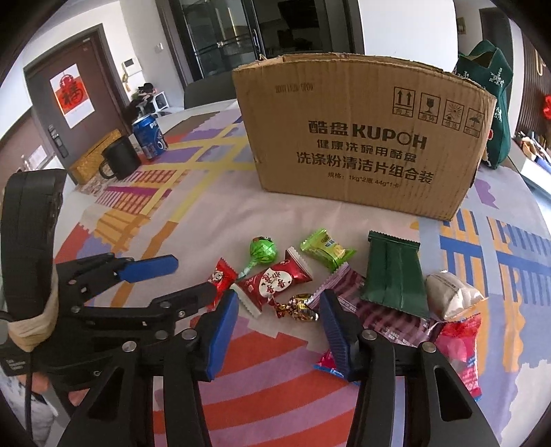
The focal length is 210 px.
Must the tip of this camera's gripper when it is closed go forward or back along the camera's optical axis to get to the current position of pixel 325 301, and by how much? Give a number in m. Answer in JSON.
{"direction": "back", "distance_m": 0.022}

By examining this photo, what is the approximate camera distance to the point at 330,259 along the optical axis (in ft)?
0.56

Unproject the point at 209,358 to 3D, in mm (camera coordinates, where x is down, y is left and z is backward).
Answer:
(45, 25, -66)

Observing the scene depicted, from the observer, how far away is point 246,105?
16.6cm

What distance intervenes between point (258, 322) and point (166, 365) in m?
0.11

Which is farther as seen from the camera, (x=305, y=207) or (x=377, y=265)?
(x=305, y=207)

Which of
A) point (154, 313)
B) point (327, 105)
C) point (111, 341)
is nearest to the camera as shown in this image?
point (111, 341)

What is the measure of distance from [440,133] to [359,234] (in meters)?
0.12

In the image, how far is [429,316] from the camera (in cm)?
10.5

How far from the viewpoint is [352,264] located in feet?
0.58

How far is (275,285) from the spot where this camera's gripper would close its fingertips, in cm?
3.1

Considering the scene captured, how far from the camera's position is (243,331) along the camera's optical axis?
15.7 cm

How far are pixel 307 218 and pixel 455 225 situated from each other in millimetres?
174

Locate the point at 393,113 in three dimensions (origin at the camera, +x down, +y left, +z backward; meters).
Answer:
(-0.094, -0.088, -0.125)

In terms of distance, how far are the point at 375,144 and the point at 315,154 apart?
58mm

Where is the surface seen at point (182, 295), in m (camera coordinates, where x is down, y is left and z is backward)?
(0.038, 0.063, -0.125)

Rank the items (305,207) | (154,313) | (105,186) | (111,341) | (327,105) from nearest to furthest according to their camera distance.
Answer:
(111,341), (154,313), (327,105), (305,207), (105,186)

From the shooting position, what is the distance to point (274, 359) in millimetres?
139

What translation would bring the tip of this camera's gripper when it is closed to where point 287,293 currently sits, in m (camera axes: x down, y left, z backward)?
(0.010, -0.006, -0.042)

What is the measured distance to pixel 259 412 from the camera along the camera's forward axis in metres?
0.11

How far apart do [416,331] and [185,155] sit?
46.5cm

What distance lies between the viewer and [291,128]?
172 millimetres

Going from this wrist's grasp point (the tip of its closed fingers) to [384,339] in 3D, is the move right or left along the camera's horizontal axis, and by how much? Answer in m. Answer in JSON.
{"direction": "right", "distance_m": 0.042}

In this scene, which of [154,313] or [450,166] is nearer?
[154,313]

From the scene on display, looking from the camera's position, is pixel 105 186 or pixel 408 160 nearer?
pixel 408 160

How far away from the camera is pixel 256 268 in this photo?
0.19 meters

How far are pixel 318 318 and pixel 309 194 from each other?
13.6cm
